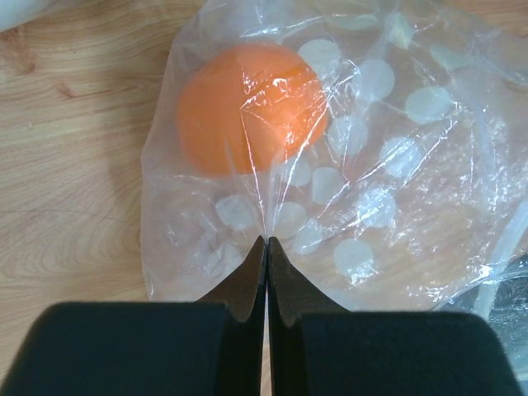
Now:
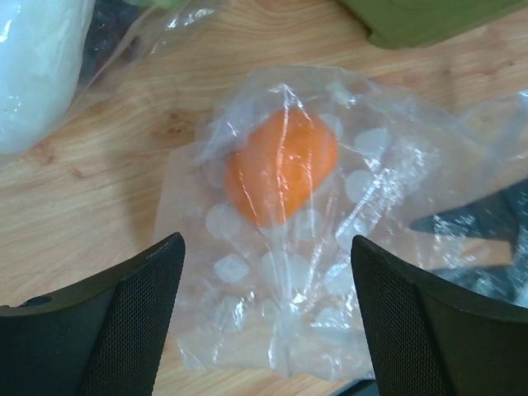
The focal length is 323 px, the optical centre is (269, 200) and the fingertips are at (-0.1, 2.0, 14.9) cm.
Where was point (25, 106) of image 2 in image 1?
out of view
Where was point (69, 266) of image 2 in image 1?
[51, 207]
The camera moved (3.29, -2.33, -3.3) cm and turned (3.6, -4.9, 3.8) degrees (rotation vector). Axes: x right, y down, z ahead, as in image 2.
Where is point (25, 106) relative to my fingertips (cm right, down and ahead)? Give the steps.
Same point in image 1: out of view, so can't triangulate
Estimated depth: about 14.0 cm
Right of the camera: about -10.8 cm
Down from the camera: about -4.1 cm
From the fingertips = (right, down, depth) - fingertips = (-10.8, -4.1, 14.0) - (-0.1, 2.0, 14.9) = (-10.7, -6.1, -0.9) cm
Between the fingers? no
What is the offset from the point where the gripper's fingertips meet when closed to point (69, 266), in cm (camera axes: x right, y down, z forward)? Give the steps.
Same point in image 1: (51, 207)
Lens distortion: small
Corrected for the turn = (51, 207) rotated by (-3.6, 4.9, -3.8) degrees = (90, 239)
Disparity in y = 239 - 266 = -27 px
Pixels from centre = 239 - 200 = 39 px
Depth = (focal length * move down - pixels from centre * move ahead) / disparity = (323 * (-2.33) - 39 * (-3.3)) / (-27) = (-752.59 - (-128.7)) / (-27) = -623.89 / (-27) = 23.1 cm
Right of the camera: about -14.5 cm
Down from the camera: about 4.8 cm
From the fingertips = (right, down, depth) - fingertips = (-14.5, 4.8, 23.1) - (-0.1, 2.0, 14.9) = (-14.4, 2.8, 8.2) cm
Between the fingers? no
